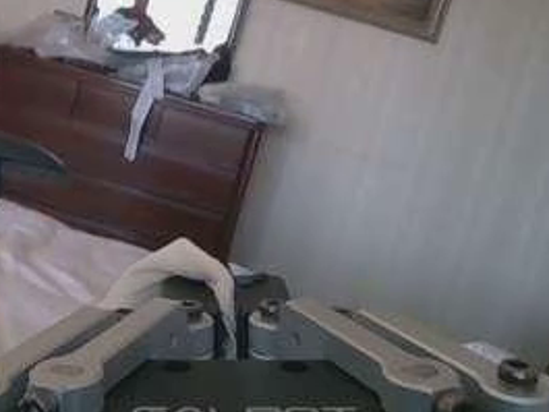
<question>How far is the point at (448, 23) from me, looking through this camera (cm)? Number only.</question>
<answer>361</answer>
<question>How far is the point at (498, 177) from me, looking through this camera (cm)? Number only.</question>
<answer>370</answer>
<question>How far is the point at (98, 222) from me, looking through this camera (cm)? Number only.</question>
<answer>330</answer>
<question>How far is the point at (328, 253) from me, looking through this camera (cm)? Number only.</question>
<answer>378</answer>
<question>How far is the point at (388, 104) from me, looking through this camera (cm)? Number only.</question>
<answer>367</answer>
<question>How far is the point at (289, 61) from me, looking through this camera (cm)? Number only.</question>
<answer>365</answer>
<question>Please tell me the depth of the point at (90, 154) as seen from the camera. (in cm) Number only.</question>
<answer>326</answer>
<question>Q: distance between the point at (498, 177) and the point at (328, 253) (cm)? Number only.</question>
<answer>82</answer>
